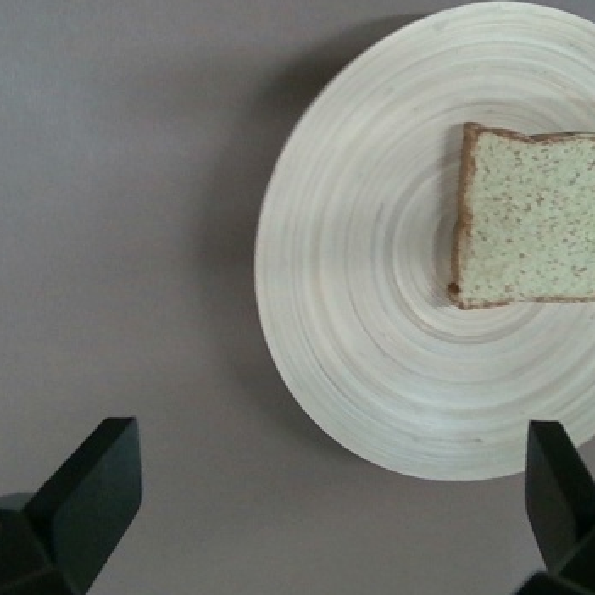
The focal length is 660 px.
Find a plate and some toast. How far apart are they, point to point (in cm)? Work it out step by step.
Plate: at (355, 289), depth: about 40.7 cm
Toast: at (560, 216), depth: about 42.3 cm
Offset across the image: about 13.9 cm
Depth offset = 42.3 - 40.7 = 1.6 cm
Total distance = sqrt(offset across the image^2 + depth offset^2) = sqrt(13.9^2 + 1.6^2) = 14.0 cm
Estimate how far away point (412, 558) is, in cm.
47.6
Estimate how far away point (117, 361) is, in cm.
38.9
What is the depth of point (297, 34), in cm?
38.9
